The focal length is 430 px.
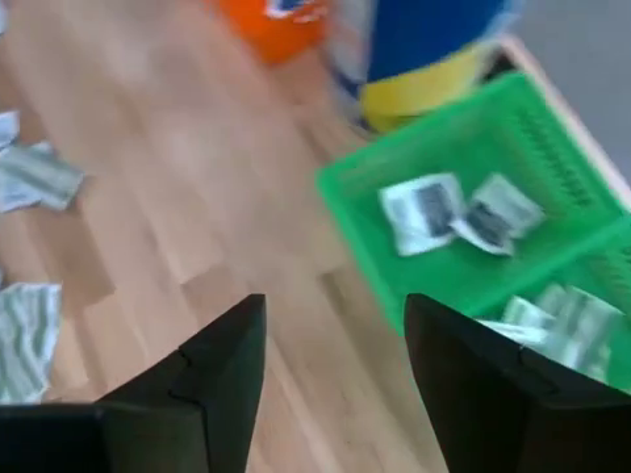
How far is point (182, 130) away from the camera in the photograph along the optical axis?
13.29 inches

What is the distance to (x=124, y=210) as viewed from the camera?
325 millimetres

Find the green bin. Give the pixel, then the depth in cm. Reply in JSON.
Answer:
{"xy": [504, 250], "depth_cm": 30.2}

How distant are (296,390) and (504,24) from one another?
253 mm

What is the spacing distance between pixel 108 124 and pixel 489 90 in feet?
0.942

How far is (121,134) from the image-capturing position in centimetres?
33.8

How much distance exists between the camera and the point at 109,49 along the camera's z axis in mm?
353

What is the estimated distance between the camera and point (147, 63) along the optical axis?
0.349 m

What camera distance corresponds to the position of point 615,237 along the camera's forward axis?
26.5 centimetres

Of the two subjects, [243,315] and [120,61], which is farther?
[120,61]

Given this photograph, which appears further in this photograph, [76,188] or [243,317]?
[76,188]

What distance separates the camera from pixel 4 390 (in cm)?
29.7

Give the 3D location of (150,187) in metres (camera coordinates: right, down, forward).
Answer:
(-0.130, -0.039, 0.329)

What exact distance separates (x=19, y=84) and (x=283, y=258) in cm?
27.2

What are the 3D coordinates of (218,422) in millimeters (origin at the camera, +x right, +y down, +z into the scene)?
(-15, 29, 65)

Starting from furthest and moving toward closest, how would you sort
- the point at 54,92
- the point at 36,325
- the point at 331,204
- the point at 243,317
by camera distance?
1. the point at 54,92
2. the point at 36,325
3. the point at 331,204
4. the point at 243,317

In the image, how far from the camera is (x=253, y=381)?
0.284 ft
